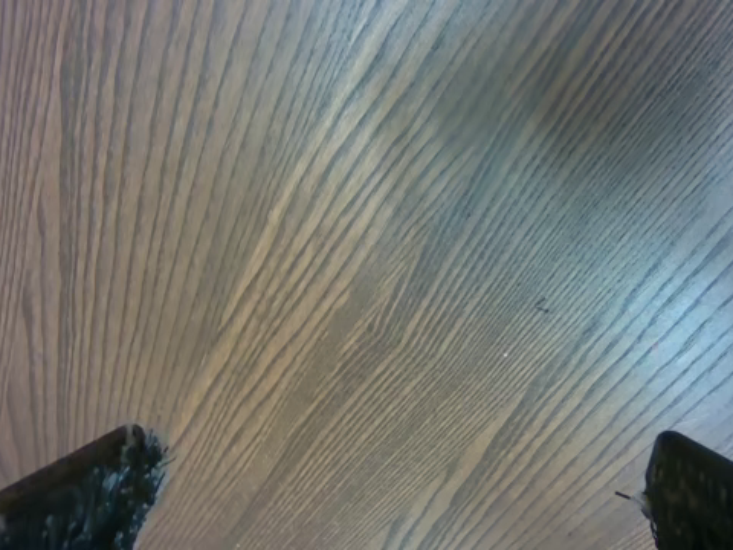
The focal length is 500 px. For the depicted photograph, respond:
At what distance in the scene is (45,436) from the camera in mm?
400

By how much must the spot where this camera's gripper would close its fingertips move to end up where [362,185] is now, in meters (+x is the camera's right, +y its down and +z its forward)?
(-0.009, -0.077, 0.145)

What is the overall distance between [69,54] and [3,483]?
0.384 metres

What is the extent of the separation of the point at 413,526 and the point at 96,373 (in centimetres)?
24.1

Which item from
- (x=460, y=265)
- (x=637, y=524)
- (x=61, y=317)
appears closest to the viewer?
(x=460, y=265)

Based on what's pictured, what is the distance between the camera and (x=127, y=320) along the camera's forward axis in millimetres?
321

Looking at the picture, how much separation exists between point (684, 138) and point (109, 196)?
11.22 inches

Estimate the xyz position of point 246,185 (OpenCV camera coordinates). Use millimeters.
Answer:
(-60, -45, 256)

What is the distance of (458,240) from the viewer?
239 millimetres

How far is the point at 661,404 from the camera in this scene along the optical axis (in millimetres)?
250

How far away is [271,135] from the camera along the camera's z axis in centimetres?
24.0

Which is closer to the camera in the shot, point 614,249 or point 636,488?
point 614,249

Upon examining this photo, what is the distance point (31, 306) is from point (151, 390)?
0.092 meters

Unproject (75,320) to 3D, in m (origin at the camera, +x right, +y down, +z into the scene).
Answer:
(-0.185, 0.029, 0.333)

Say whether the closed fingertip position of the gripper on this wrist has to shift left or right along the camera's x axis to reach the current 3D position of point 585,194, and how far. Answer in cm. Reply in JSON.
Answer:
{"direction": "right", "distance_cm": 9.0}

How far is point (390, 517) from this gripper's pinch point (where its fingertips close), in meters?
0.285

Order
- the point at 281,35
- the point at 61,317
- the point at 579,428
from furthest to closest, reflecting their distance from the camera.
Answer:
1. the point at 61,317
2. the point at 579,428
3. the point at 281,35

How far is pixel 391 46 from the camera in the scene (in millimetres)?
207

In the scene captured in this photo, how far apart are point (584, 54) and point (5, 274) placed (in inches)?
13.91

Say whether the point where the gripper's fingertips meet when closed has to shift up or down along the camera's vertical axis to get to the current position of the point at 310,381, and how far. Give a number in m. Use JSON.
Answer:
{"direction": "down", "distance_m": 0.030}

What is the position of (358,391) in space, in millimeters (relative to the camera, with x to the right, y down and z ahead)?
(-4, 70, 299)

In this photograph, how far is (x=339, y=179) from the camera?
241 mm

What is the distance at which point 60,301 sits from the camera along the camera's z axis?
32.9 cm

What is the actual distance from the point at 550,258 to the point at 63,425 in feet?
1.217

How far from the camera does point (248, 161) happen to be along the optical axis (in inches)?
9.82

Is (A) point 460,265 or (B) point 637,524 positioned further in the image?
(B) point 637,524

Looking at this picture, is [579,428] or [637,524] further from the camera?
[637,524]
